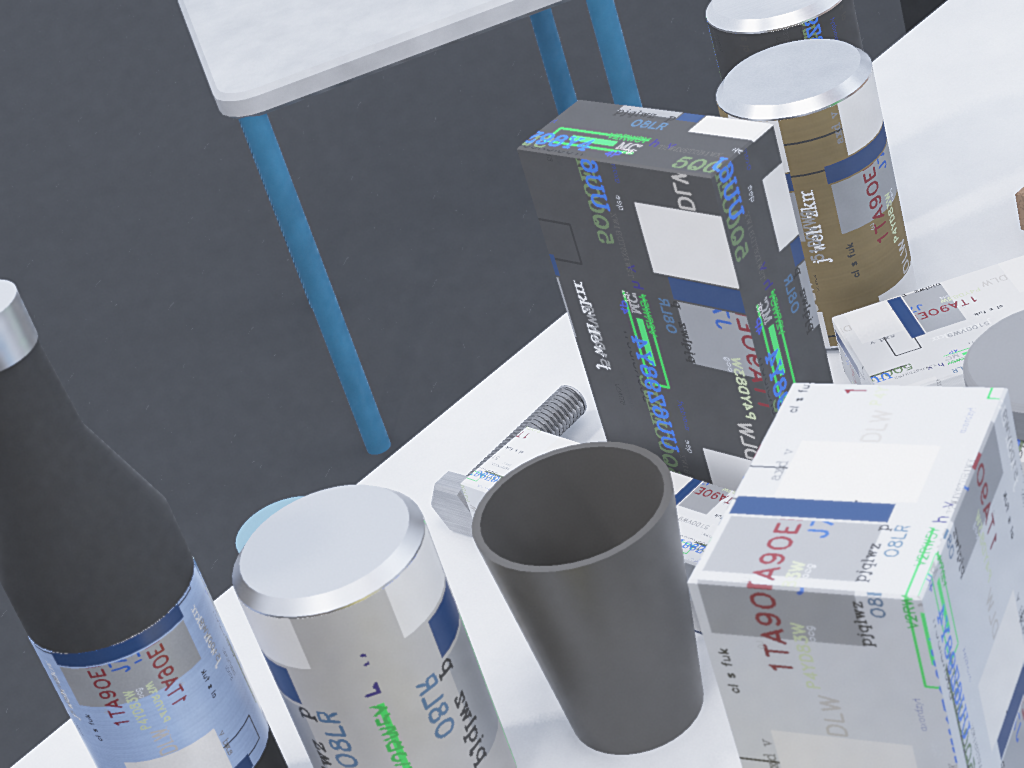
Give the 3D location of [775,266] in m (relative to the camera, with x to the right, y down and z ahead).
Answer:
(0.094, -0.042, 0.741)

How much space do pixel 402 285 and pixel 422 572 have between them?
6.558ft

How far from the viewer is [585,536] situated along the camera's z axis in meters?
0.748

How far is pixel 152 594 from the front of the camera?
0.674m

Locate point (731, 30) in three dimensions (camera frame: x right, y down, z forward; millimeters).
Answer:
(98, -158, 928)

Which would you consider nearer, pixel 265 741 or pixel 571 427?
pixel 265 741

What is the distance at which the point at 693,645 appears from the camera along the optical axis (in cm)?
72.9

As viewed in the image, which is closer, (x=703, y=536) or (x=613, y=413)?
(x=703, y=536)

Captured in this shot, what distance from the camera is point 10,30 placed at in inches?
154.04

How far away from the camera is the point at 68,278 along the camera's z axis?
294.5 cm

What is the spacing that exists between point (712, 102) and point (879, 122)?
78.80 inches

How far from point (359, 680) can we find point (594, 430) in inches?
10.53

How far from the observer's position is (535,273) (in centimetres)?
258.6

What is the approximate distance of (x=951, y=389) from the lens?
0.584m

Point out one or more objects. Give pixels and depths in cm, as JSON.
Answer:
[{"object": "can", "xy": [830, 168], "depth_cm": 85.6}, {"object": "box", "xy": [678, 277], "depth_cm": 74.6}]

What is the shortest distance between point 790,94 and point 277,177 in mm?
1356

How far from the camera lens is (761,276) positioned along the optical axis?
0.736m

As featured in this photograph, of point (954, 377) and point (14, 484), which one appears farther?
point (954, 377)
